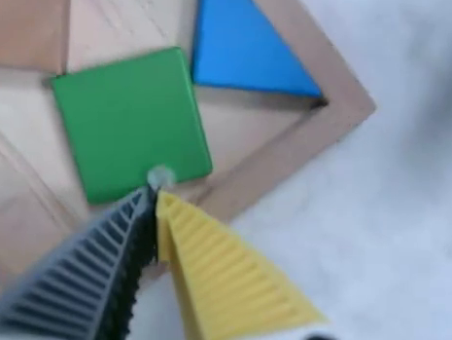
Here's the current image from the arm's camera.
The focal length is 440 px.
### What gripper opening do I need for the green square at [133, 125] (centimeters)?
3.7cm or so.

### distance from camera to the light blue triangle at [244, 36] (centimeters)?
Roughly 11.2cm from the viewpoint.

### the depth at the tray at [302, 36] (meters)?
Looks like 0.114m.

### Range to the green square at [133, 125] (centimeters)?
I'd say 12.1cm.

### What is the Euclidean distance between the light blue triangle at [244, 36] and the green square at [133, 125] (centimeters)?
3.8cm

